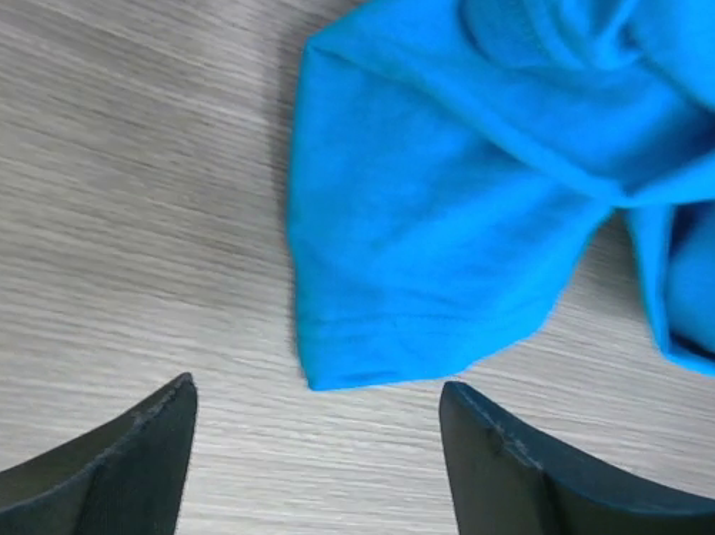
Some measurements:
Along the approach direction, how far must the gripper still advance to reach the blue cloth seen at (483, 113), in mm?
75 mm more.
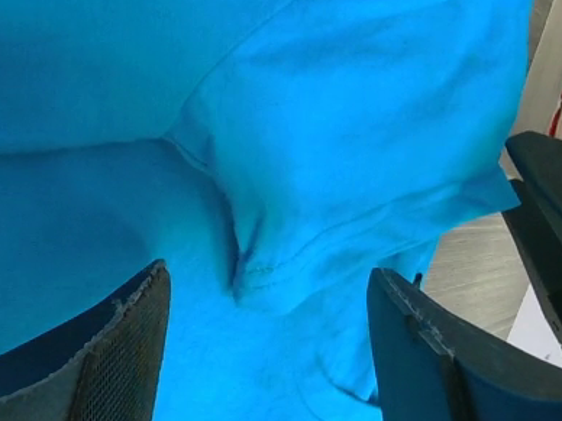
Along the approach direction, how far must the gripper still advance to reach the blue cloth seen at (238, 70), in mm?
44 mm more.
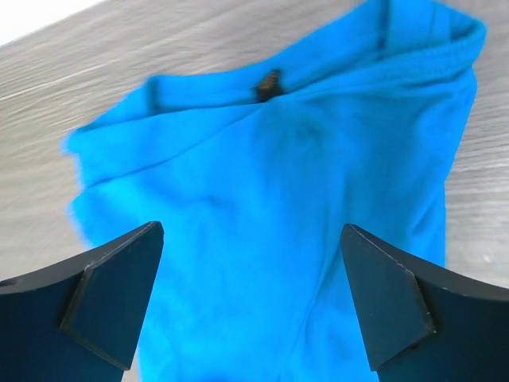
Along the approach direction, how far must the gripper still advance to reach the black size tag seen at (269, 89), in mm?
80 mm more.
